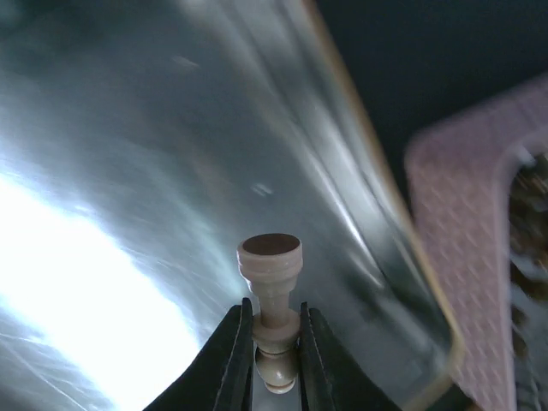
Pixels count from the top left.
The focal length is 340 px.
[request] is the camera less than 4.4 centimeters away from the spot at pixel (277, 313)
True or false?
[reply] false
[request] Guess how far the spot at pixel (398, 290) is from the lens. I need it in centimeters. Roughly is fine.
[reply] 19 centimeters
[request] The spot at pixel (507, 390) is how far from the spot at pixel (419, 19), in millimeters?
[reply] 183 millimeters
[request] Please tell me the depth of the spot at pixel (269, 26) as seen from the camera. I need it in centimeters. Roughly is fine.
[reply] 13 centimeters
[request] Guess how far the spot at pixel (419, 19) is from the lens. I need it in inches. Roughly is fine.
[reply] 6 inches
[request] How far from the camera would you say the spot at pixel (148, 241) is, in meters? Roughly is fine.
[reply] 0.14 meters
